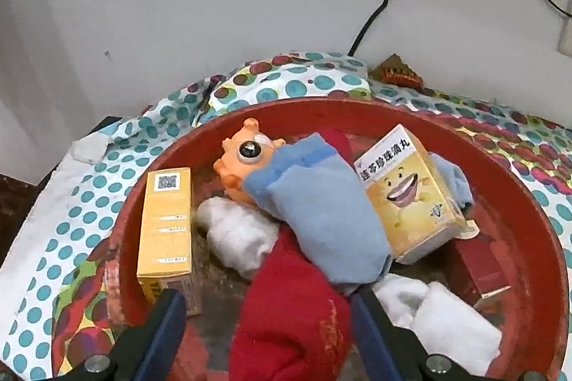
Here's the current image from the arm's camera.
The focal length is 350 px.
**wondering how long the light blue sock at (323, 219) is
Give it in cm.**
approx. 9.8 centimeters

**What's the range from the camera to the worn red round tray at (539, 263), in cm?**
approx. 20.6 centimeters

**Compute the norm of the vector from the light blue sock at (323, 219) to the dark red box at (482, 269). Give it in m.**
approx. 0.119 meters

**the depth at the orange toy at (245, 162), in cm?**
approx. 23.1 centimeters

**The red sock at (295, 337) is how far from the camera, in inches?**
approx. 5.8 inches

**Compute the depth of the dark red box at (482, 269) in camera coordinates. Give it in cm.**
approx. 19.7 centimeters

